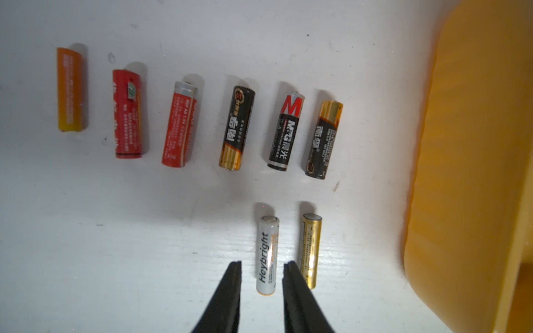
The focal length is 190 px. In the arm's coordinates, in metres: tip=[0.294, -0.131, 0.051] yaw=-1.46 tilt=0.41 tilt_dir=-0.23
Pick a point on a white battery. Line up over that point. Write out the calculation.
White battery: pixel (267, 255)
Where the gripper would land: (257, 239)
Error right in the picture ≈ 0.006 m
Error up in the picture ≈ -0.010 m
Picture right, in the arm's axes = (cos(yaw), sin(yaw)) = (cos(-1.46), sin(-1.46)) = (0.111, -0.994)
Picture up, in the arm's axes = (-sin(yaw), cos(yaw)) = (0.994, 0.111)
Move = error right × picture right + error up × picture up = 0.006 × (0.111, -0.994) + (-0.010) × (0.994, 0.111) = (-0.009, -0.007) m
New position = tip + move = (0.294, -0.131) + (-0.009, -0.007) = (0.285, -0.138) m
Length of the move = √((-0.009)² + (-0.007)²) = 0.011 m
Lined up before moving (within 0.02 m)? 0.011 < 0.02, so yes
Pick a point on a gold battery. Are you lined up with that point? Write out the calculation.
Gold battery: pixel (310, 250)
Where the gripper would land: (257, 239)
Error right in the picture ≈ 0.036 m
Error up in the picture ≈ -0.009 m
Picture right, in the arm's axes = (cos(yaw), sin(yaw)) = (cos(-1.46), sin(-1.46)) = (0.111, -0.994)
Picture up, in the arm's axes = (-sin(yaw), cos(yaw)) = (0.994, 0.111)
Move = error right × picture right + error up × picture up = 0.036 × (0.111, -0.994) + (-0.009) × (0.994, 0.111) = (-0.005, -0.037) m
New position = tip + move = (0.294, -0.131) + (-0.005, -0.037) = (0.289, -0.168) m
Length of the move = √((-0.005)² + (-0.037)²) = 0.037 m
Lined up (within 0.02 m)? 0.037 ≥ 0.02, so no
